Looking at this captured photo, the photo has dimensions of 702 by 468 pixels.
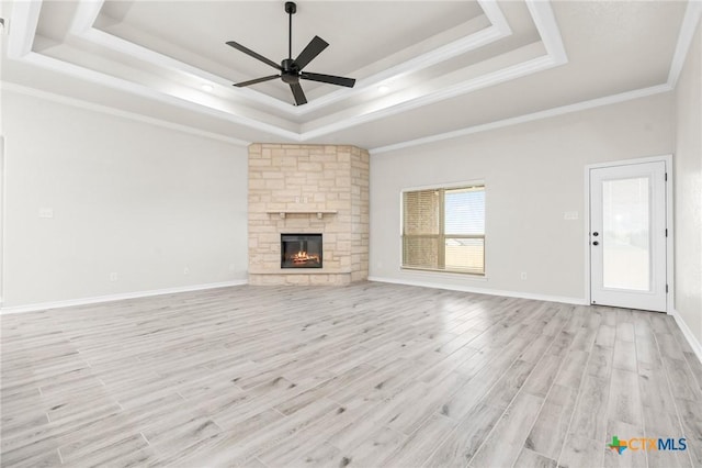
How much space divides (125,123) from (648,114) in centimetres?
723

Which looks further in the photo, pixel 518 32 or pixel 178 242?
pixel 178 242

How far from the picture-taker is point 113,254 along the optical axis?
492 cm

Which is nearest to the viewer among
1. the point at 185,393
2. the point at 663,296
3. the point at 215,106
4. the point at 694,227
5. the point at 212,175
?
the point at 185,393

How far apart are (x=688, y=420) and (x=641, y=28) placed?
125 inches

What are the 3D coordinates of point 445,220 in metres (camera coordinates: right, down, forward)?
(1.81, -0.26, 6.31)

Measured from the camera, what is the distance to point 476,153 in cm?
564

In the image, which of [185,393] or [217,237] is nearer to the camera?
[185,393]

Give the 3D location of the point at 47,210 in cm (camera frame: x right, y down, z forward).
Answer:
(-400, -31, 436)

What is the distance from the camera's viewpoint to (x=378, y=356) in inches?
104

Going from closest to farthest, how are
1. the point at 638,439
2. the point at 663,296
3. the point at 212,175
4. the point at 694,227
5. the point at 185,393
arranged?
the point at 638,439 < the point at 185,393 < the point at 694,227 < the point at 663,296 < the point at 212,175

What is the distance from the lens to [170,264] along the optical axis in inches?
217

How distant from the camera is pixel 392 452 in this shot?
149 cm

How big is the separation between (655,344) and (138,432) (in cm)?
397

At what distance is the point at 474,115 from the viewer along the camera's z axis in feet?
16.5

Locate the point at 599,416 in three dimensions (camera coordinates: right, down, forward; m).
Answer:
(1.33, 0.98, 1.77)

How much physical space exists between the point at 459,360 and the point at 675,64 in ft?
12.8

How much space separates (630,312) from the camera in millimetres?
4094

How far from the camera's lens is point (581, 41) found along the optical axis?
3.15 meters

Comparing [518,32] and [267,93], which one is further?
[267,93]

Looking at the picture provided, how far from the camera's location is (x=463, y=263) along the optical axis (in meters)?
6.05

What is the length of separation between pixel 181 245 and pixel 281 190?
6.67 ft

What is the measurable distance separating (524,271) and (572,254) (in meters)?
0.68
